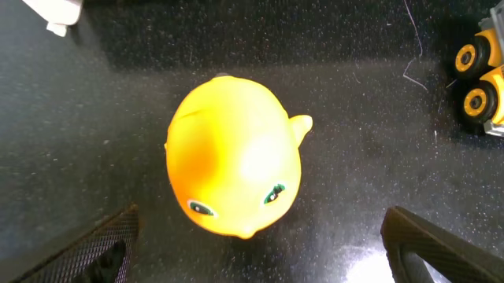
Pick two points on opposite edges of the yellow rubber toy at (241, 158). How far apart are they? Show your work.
Actual size ≈ 5.7 cm
Edges: (166, 142), (300, 171)
Size in the image = √((300 − 166)² + (171 − 142)²) = 137 px
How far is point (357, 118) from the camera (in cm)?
23.5
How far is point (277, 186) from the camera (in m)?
0.097
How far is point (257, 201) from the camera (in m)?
0.095
